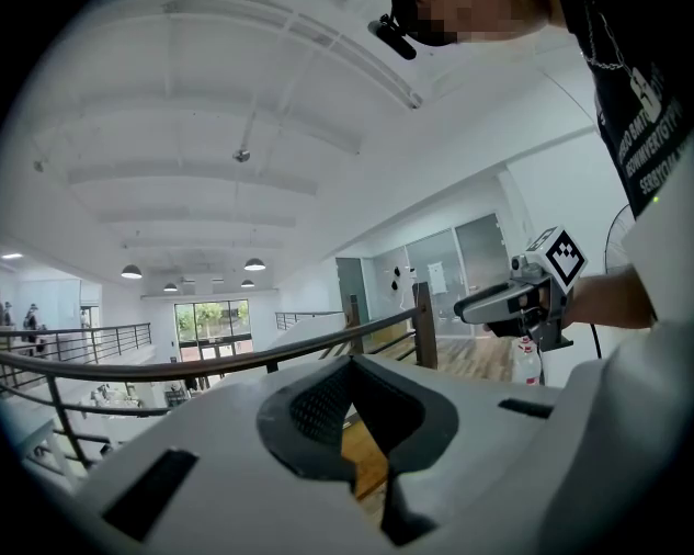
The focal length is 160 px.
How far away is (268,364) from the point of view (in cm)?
78.5

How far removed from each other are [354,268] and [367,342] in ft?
7.267

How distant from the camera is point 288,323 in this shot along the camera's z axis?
21.071 ft

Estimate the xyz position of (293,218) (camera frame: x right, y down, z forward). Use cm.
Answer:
(-167.1, -182.2, 486.1)

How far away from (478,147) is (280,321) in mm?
8195

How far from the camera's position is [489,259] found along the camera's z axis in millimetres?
2780

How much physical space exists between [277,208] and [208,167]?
6.848ft

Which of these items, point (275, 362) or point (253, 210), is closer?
point (275, 362)

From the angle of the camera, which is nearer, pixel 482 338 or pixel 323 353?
pixel 323 353

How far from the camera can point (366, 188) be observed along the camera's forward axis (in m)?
2.439

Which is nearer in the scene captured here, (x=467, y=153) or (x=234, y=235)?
(x=467, y=153)

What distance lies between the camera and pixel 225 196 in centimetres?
319.5

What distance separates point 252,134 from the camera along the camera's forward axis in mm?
1922

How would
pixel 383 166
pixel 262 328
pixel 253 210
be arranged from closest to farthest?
pixel 383 166 < pixel 253 210 < pixel 262 328

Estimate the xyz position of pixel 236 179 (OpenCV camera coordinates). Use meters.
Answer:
(-2.181, -1.922, 2.623)

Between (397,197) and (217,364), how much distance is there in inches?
94.67

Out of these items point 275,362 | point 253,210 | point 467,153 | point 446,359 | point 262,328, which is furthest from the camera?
point 262,328

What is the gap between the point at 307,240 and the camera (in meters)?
4.224

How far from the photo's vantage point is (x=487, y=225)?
2743mm

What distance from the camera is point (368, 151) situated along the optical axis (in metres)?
2.334

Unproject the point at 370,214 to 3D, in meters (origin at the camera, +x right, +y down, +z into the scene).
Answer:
(0.352, -0.970, 2.437)

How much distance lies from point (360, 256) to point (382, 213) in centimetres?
286.4

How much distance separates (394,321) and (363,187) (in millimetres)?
2152
